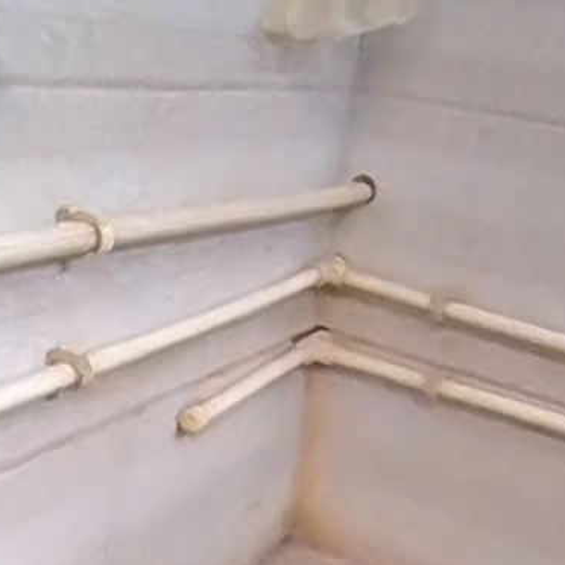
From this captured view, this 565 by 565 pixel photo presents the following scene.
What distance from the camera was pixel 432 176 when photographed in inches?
44.84

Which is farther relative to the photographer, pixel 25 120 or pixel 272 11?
pixel 272 11

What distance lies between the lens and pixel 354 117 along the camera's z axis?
1103mm

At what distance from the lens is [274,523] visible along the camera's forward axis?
4.082ft

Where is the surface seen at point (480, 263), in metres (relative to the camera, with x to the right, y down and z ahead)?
(0.243, -0.024, 1.199)

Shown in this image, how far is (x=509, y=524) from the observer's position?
1213 millimetres

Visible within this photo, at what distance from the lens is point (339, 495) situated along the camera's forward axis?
1282 millimetres

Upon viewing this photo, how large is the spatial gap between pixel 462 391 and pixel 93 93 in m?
0.61

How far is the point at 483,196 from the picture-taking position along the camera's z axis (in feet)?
3.73

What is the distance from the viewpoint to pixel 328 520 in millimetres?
1296

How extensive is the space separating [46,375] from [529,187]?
614mm

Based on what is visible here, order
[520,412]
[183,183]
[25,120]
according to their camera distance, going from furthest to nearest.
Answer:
[520,412], [183,183], [25,120]

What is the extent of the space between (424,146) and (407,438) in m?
0.36

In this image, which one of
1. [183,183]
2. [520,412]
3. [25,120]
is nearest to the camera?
[25,120]

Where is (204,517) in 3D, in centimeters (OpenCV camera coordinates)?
(-9.5, 28.3, 117.8)

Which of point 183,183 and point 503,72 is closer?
point 183,183

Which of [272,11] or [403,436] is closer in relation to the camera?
[272,11]

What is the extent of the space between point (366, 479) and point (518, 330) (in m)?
0.31

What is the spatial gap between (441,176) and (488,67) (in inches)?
6.35

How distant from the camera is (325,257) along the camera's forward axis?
1.21 meters

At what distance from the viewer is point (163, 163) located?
845 mm

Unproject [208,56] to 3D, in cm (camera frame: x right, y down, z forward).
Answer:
(-6.7, -20.5, 85.9)

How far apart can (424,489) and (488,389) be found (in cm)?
18.5
